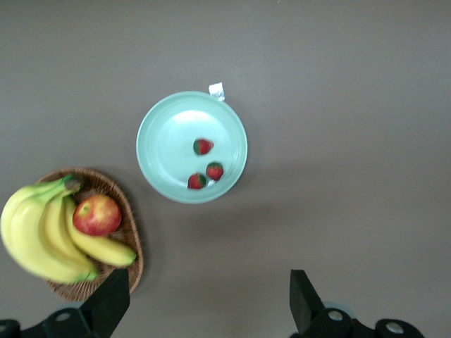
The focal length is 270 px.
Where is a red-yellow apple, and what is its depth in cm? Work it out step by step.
Pixel: (97, 216)
Endpoints: (97, 194), (97, 235)
Span in the image = 235 − 194 = 41 px
Actual span ≈ 7.0 cm
Distance from the camera = focal length × actual span ÷ span in the image = 270 × 7.0 ÷ 41 = 46.1 cm
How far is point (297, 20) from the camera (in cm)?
47.0
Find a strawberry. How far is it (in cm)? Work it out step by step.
Pixel: (215, 170)
Endpoints: (210, 177), (220, 163)
Span in the image = √((220 − 210)² + (177 − 163)²) = 17 px
Actual span ≈ 3.1 cm
Distance from the camera = focal length × actual span ÷ span in the image = 270 × 3.1 ÷ 17 = 49.2 cm
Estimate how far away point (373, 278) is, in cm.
55.2
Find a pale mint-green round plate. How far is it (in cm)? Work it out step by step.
Pixel: (185, 116)
Endpoints: (191, 91), (191, 203)
Span in the image = 203 − 91 = 112 px
Actual span ≈ 20.0 cm
Distance from the camera = focal length × actual span ÷ span in the image = 270 × 20.0 ÷ 112 = 48.2 cm
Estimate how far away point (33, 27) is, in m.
0.479
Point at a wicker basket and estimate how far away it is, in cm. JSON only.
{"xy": [96, 182], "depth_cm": 50.7}
